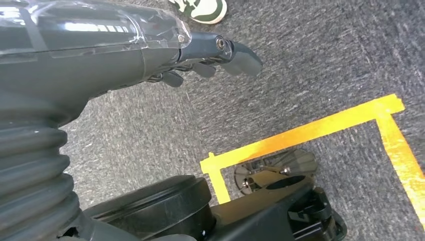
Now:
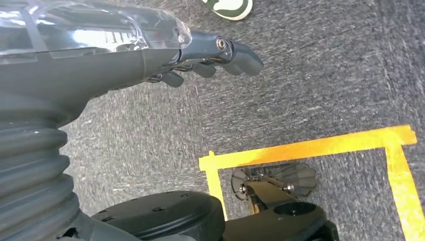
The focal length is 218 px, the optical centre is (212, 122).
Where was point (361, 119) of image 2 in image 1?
[348, 96]
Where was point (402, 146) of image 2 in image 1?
[392, 115]
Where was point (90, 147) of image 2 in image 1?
[94, 170]
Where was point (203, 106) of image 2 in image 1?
[196, 110]
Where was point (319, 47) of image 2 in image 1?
[296, 35]
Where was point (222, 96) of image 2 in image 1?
[213, 97]
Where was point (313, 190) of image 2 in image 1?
[315, 173]
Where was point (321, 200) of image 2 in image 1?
[324, 181]
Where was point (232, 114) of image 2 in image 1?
[225, 113]
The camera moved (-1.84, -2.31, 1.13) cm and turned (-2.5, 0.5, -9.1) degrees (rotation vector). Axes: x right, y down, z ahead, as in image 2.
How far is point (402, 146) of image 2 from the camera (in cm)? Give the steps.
Same point in image 1: (392, 115)
Lens distortion: small
Without the rotation = (392, 115) rotated by (2.5, -0.5, 9.1) degrees = (388, 134)
Disparity in x = 388 - 402 = -14 px
Pixels from centre = 388 - 212 = 176 px
Depth = (focal length · move right - pixels from centre · move ahead) / disparity = (218 · (-1.84) - 176 · 1.13) / (-14) = (-401.12 - 198.88) / (-14) = -600 / (-14) = 42.9 cm
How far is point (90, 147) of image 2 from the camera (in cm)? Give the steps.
Same point in image 1: (94, 170)
Lens distortion: small
Without the rotation = (94, 170) rotated by (2.5, -0.5, 9.1) degrees = (87, 141)
Disparity in y = 141 - 147 = -6 px, too small to triangulate
Estimated depth ≈ 79.6 cm
